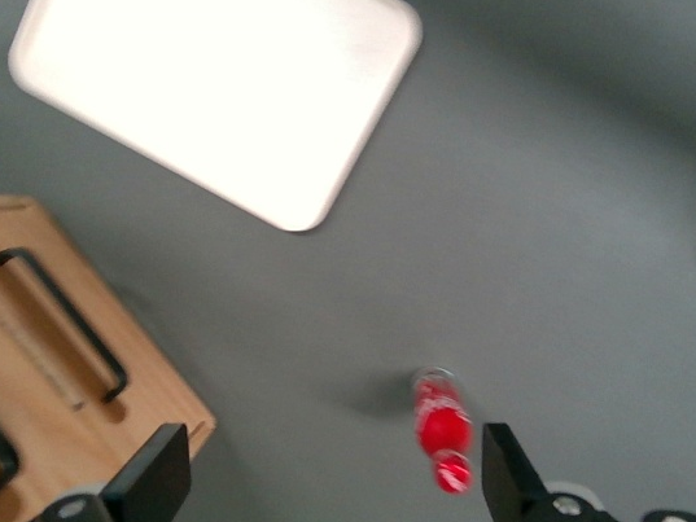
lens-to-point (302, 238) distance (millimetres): 571
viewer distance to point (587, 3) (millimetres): 514
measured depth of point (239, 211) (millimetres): 571
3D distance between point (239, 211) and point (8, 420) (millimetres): 293
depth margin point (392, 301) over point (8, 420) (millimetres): 198
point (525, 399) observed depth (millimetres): 581
